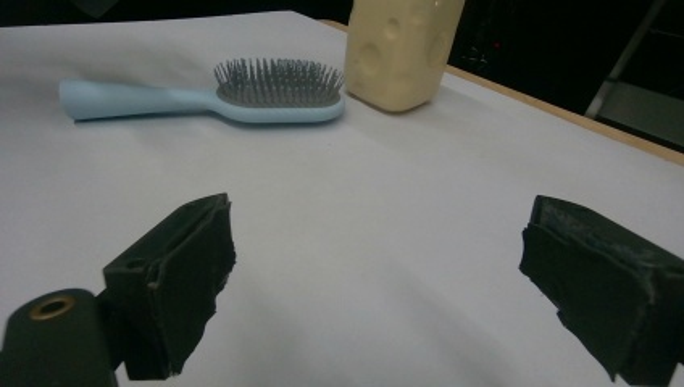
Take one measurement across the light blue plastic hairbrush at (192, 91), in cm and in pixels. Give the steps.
Physical size ≈ 21.3 cm
Opposite edges: (60, 91), (337, 91)
Size in pixels = 337 − 60 = 277 px
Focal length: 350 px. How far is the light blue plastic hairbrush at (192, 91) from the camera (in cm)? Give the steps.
Depth = focal length × physical size ÷ size in pixels = 350 × 21.3 ÷ 277 = 26.9 cm
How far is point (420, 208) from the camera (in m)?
0.239
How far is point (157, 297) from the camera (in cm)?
6.1
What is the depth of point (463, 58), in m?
1.938
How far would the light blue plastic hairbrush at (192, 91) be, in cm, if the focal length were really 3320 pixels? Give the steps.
Depth = focal length × physical size ÷ size in pixels = 3320 × 21.3 ÷ 277 = 255.3 cm
